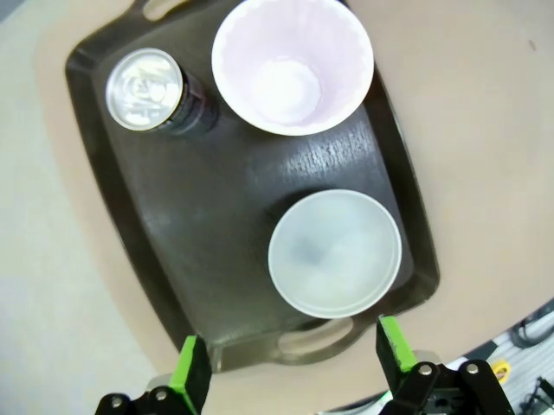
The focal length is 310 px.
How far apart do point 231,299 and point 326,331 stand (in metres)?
0.115

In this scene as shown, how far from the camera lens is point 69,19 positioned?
0.247 meters

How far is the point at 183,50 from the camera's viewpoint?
26.5cm

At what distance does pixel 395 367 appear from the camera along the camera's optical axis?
98mm

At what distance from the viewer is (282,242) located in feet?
0.964

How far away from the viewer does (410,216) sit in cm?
30.6

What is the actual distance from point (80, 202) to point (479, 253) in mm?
479

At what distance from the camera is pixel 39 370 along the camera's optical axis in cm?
35.1

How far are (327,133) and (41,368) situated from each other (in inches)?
20.45

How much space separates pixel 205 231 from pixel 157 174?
0.073 metres

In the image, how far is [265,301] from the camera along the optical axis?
0.322 meters

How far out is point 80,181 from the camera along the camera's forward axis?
0.944ft

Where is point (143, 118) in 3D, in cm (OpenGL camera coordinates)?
(-7.7, 5.8, -17.3)

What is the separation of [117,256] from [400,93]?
0.344m

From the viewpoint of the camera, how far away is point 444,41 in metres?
0.281

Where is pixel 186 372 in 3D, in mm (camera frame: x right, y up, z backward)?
(-32, -60, -106)

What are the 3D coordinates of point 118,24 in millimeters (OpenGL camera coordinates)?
(-155, 194, -253)

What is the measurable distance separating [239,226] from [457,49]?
322 millimetres
